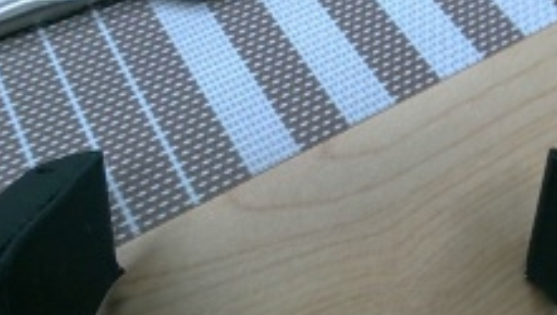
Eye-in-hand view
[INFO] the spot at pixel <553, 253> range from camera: 3.4 inches.
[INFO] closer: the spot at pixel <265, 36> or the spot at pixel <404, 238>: The spot at pixel <404, 238>.
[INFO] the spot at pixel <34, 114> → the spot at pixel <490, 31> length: 4.0 inches.
